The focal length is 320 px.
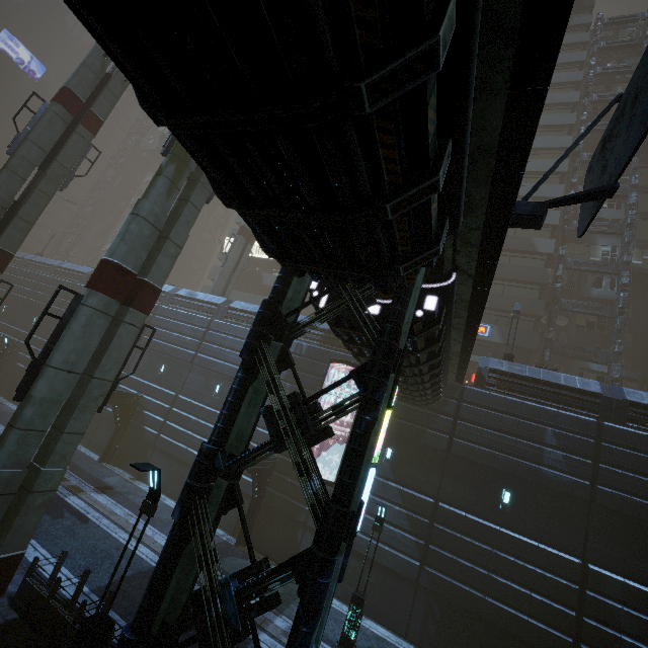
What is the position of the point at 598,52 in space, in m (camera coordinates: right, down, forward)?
(32.45, -32.09, 38.25)

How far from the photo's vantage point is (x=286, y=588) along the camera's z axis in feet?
49.8

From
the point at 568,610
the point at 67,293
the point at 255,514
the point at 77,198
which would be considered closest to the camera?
the point at 568,610

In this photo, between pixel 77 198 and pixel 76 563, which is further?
pixel 77 198

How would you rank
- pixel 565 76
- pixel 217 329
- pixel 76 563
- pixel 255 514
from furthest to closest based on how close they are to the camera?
pixel 565 76 > pixel 217 329 > pixel 255 514 > pixel 76 563

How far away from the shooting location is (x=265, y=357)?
20.7 feet

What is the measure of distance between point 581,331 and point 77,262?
73.4 metres

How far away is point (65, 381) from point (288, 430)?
8376mm

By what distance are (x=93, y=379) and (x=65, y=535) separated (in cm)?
802

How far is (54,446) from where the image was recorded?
33.0ft

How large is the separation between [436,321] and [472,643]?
50.9 feet

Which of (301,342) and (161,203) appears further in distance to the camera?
(301,342)

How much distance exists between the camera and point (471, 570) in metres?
14.5

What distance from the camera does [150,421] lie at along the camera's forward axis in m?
23.1

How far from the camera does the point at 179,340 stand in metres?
25.0

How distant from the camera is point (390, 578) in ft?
51.0

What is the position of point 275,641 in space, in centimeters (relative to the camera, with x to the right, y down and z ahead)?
(-173, 1144, 1168)

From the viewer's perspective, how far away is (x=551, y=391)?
1662 centimetres

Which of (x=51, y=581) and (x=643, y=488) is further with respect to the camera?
(x=643, y=488)

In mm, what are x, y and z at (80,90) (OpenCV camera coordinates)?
(-13141, -12594, 17484)

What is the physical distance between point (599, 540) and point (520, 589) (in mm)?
3952

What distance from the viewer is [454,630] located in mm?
14148

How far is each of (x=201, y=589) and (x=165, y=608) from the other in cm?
118
